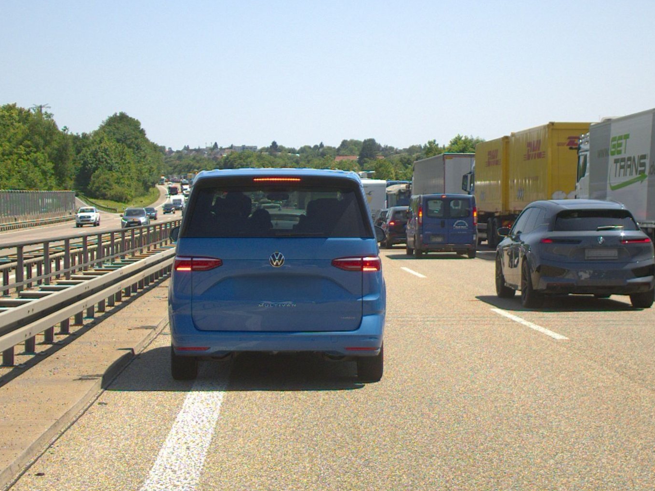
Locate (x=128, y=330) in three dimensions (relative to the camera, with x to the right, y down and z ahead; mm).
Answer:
(-2348, 1004, 19522)

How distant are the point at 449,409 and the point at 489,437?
1568 mm

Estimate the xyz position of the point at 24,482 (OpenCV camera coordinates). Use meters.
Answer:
(-1.68, 1.30, 9.14)

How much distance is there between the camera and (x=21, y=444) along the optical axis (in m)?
10.2

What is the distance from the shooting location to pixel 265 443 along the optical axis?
10871 millimetres

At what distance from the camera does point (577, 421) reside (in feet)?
39.7

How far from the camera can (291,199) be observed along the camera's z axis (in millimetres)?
13851

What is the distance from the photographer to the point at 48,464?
9.87 metres

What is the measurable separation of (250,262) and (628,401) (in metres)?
3.28

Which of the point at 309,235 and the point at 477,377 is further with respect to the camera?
the point at 477,377

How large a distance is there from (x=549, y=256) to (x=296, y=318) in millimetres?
11916

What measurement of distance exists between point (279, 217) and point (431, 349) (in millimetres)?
4357

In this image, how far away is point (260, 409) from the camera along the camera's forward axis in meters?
12.7

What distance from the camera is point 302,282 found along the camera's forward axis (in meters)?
13.8

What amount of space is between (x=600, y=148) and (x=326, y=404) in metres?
30.2

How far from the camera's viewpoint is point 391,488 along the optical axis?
9199 mm

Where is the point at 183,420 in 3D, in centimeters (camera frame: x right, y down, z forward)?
(-104, 127, 1199)

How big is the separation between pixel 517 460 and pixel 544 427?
5.25ft

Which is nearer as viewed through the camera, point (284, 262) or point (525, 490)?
point (525, 490)

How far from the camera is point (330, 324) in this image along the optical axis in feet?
45.2

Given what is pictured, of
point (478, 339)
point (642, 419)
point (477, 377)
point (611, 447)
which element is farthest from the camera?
point (478, 339)

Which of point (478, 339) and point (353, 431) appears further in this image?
point (478, 339)

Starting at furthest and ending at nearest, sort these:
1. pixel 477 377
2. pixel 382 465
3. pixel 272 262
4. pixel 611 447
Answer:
pixel 477 377, pixel 272 262, pixel 611 447, pixel 382 465
